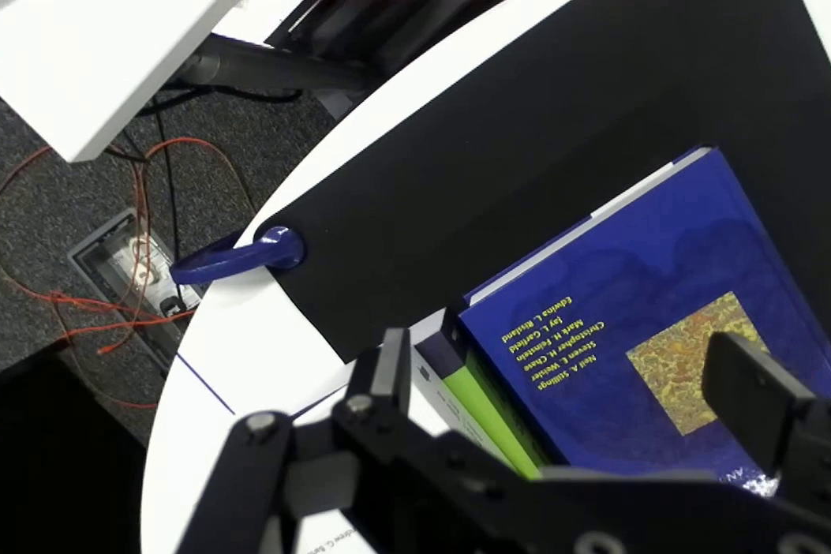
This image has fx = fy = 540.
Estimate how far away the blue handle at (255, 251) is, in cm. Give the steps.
Actual size ≈ 9.2 cm
Edge pixels: (170, 268), (304, 243)
Size in the image = √((304 - 170)² + (268 - 243)²) = 136 px
Depth = focal length · actual size / size in the image = 540 · 9.2 / 136 = 36.5 cm
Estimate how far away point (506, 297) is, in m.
0.343
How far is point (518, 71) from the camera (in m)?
0.334
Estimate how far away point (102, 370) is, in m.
1.292
